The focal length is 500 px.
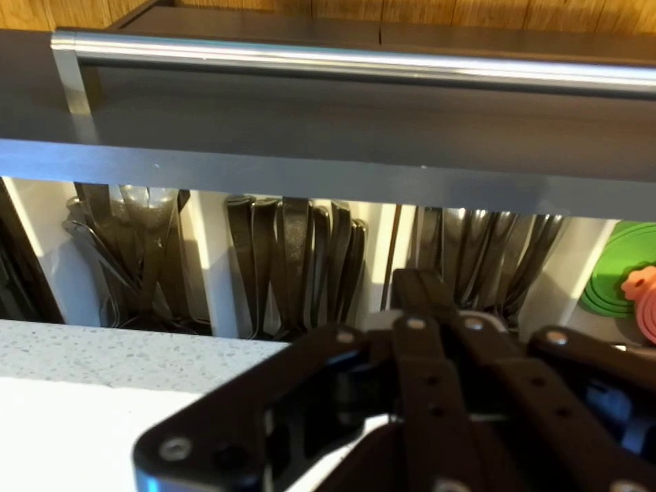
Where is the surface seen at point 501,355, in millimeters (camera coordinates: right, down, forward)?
(38, 24, 110)

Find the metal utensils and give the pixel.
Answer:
(295, 263)

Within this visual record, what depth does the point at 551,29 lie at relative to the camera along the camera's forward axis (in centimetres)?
29.8

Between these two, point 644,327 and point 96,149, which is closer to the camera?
point 96,149

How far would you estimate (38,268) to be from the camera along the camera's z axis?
395mm

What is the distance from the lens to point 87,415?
0.258 meters

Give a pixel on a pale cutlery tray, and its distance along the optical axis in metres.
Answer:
(575, 273), 0.331 metres

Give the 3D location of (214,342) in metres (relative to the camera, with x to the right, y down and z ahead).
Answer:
(-0.061, 0.052, 0.268)

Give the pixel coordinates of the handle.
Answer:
(402, 63)

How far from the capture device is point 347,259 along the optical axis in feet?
1.215

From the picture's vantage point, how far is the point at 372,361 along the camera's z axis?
0.121 m

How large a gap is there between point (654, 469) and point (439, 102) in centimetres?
20.8

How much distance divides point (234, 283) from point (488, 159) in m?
0.227

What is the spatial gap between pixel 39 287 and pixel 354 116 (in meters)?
0.322

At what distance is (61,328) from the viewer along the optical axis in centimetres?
27.1

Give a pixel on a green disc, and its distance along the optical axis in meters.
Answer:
(647, 245), 0.349 meters

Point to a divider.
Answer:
(210,266)

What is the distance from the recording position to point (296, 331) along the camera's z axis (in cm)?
42.2

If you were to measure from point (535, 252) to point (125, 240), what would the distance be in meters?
0.297

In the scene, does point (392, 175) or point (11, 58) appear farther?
point (11, 58)

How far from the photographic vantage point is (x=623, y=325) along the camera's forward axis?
39.5 cm

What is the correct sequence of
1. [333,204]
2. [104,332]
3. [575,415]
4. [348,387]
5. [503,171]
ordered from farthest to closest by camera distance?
1. [333,204]
2. [104,332]
3. [503,171]
4. [348,387]
5. [575,415]
